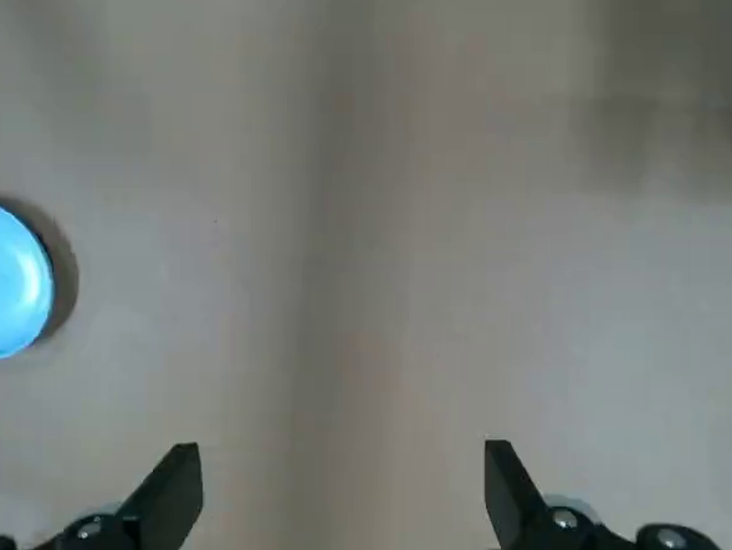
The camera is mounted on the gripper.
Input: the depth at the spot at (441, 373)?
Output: Around 0.570 metres.
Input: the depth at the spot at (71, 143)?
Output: Around 0.578 metres.
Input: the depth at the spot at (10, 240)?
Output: Around 0.583 metres.
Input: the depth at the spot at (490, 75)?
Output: Around 0.520 metres.
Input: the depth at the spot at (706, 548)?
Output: Around 0.088 metres.
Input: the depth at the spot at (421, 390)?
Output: Around 0.575 metres.
